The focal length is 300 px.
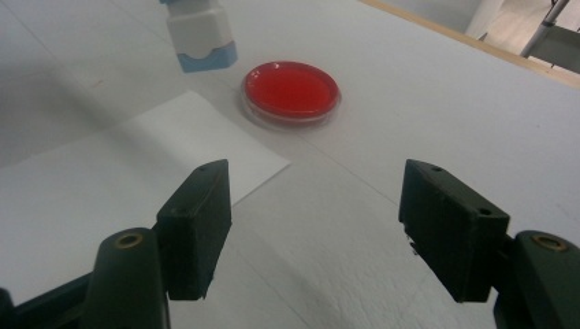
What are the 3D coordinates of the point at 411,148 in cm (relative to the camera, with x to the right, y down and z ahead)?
(9.2, -1.2, 22.2)

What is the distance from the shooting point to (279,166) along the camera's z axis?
0.638ft

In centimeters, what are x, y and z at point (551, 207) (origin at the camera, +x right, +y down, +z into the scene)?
(17.6, 2.9, 19.7)

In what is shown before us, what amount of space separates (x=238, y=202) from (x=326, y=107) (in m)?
0.098

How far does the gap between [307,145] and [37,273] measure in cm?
16.1

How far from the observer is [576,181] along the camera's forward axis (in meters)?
0.219

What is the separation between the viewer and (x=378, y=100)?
0.261 meters

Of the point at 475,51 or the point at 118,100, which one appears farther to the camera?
the point at 475,51

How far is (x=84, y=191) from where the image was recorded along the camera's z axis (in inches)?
6.50

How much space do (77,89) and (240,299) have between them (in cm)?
20.6

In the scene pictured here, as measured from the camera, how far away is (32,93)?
0.219m

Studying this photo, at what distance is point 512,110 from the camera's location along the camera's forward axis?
277 millimetres

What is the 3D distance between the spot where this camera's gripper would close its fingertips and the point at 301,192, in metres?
0.070

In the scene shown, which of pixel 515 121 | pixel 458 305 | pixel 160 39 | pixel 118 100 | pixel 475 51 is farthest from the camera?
pixel 475 51

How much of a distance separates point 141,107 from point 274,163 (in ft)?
0.365

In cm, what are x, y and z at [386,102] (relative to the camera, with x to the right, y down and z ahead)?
(8.6, -5.5, 26.2)

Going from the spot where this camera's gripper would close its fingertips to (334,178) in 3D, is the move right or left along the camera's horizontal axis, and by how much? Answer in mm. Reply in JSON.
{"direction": "right", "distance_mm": 21}

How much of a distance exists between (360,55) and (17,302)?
0.323 metres

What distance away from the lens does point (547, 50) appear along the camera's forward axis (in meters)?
1.299

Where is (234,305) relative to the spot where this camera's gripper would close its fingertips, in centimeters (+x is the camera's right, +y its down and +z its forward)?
(-3.3, 5.5, 2.1)

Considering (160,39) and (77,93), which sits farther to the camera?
(160,39)

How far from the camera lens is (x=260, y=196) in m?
0.176

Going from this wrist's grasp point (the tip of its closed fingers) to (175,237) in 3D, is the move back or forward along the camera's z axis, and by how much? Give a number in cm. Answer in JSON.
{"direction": "back", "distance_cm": 4.6}

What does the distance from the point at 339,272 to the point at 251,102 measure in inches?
5.32

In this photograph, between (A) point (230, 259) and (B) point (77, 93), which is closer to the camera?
(A) point (230, 259)

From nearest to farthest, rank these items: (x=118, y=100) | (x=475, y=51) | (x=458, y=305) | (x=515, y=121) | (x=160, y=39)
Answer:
1. (x=458, y=305)
2. (x=118, y=100)
3. (x=515, y=121)
4. (x=160, y=39)
5. (x=475, y=51)

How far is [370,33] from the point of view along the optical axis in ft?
1.186
